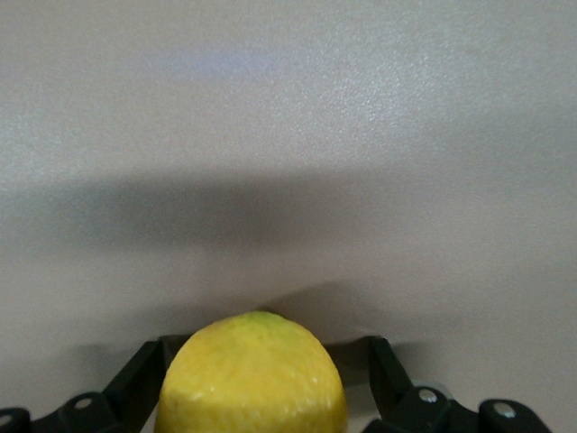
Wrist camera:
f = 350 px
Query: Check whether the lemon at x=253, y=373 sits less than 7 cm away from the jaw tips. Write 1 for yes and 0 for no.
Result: 1
